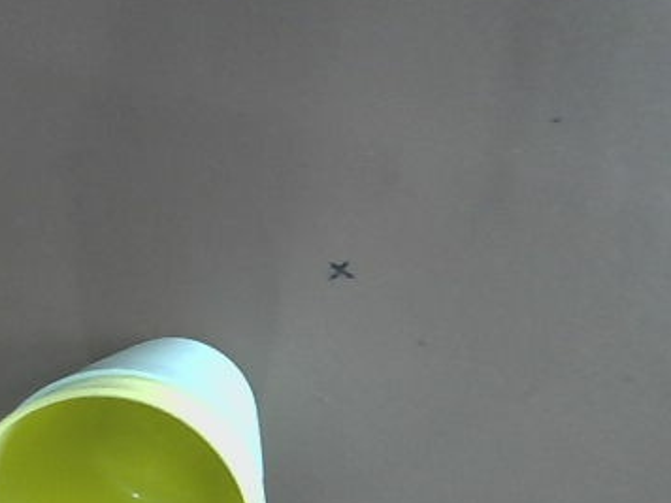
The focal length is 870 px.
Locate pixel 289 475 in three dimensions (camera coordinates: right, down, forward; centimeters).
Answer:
(-1.6, 7.9, 30.7)

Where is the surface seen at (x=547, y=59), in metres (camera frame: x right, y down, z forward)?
(0.068, -0.062, 0.290)

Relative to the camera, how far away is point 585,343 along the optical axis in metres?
0.30

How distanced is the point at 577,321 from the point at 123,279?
155mm

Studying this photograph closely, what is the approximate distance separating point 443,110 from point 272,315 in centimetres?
8.9

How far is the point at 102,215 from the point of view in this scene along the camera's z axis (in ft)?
0.96

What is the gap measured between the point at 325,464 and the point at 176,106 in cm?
13.4

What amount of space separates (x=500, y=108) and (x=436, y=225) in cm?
4.3

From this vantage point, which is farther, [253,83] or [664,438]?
[664,438]

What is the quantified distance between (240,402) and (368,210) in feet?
0.25

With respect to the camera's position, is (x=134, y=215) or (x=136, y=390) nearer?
(x=136, y=390)

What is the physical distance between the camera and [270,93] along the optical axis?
288mm

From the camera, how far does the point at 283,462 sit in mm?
306

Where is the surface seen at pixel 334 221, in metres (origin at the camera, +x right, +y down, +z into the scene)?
(0.000, -0.010, 0.295)

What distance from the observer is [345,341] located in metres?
0.30

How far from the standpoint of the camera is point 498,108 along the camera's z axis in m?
0.29

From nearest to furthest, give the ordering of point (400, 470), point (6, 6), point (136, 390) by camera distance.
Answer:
point (136, 390) → point (6, 6) → point (400, 470)

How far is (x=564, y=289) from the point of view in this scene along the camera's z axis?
11.84 inches

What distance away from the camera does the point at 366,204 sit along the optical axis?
0.966ft

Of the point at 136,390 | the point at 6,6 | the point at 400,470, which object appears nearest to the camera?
the point at 136,390

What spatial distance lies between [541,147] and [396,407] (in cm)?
10.0

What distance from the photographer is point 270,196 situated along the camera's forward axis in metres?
0.29
